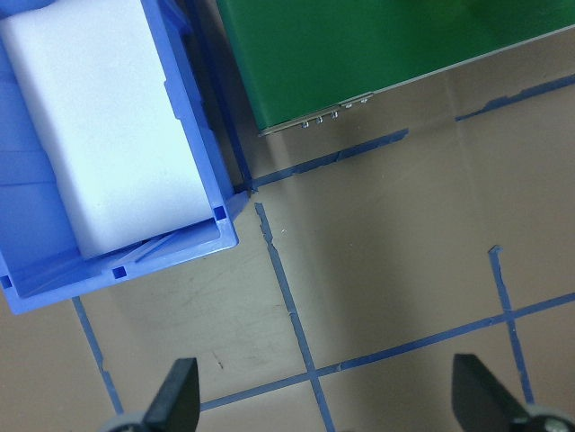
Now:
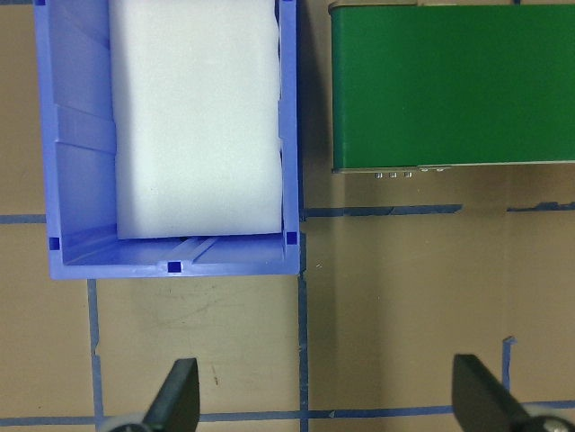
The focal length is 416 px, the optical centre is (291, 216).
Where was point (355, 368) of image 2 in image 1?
[349, 318]
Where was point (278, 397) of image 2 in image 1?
[285, 365]
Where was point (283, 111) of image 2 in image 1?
[172, 91]
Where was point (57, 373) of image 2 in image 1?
[78, 396]
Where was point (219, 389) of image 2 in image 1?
[227, 372]
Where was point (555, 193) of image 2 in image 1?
[501, 87]
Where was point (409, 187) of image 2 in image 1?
[347, 127]
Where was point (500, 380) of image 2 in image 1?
[498, 291]
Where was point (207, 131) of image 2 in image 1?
[132, 133]
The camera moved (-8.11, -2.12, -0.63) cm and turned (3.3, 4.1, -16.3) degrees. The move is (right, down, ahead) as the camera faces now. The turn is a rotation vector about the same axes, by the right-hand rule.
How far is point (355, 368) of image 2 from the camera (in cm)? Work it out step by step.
Same point in image 1: (349, 318)
Lens distortion: small
Corrected for the turn = (349, 318) rotated by (-3.3, -4.1, 16.3) degrees = (285, 351)
Parallax in x = 285 - 355 = -70 px
Pixels from centre = 285 - 291 = -6 px
Depth = (focal length * move right - pixels from centre * move ahead) / parallax = (416 * (-8.11) - (-6) * (-0.63)) / (-70) = (-3373.76 - 3.78) / (-70) = -3377.54 / (-70) = 48.3 cm
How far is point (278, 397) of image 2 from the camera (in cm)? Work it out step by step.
Same point in image 1: (285, 365)
Lens distortion: small
Corrected for the turn = (285, 365) rotated by (-3.3, -4.1, 16.3) degrees = (209, 381)
Parallax in x = 209 - 278 = -69 px
Pixels from centre = 209 - 291 = -82 px
Depth = (focal length * move right - pixels from centre * move ahead) / parallax = (416 * (-8.11) - (-82) * (-0.63)) / (-69) = (-3373.76 - 51.66) / (-69) = -3425.42 / (-69) = 49.6 cm
